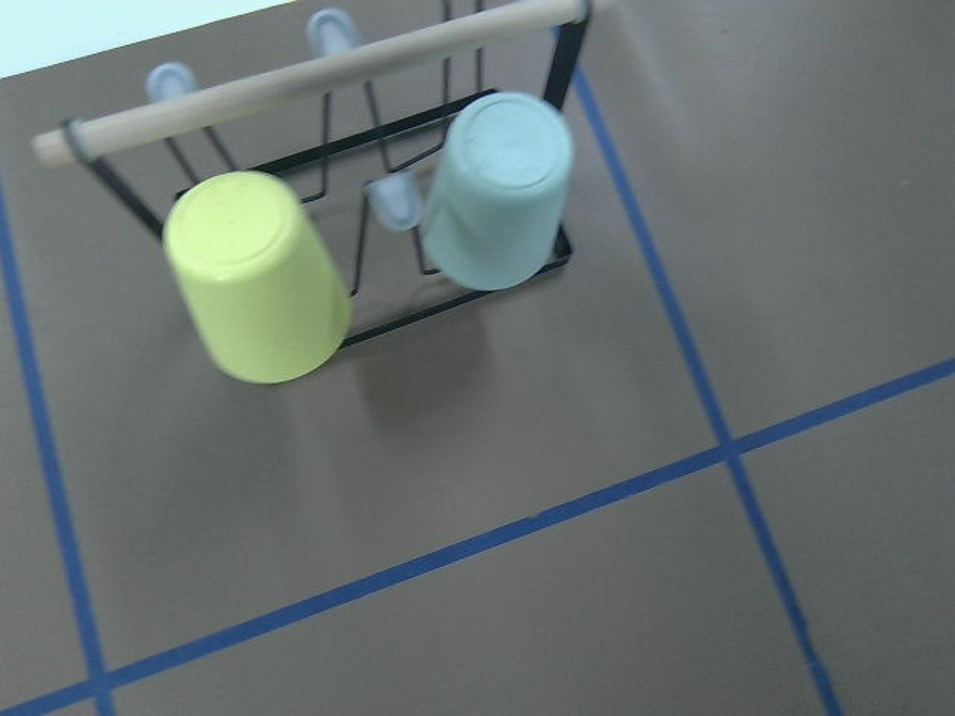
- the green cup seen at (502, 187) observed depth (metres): 0.31
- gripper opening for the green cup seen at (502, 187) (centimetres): 7
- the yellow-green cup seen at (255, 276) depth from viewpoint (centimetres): 29
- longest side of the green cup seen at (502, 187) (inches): 4
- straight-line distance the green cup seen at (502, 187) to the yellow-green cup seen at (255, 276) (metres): 0.11
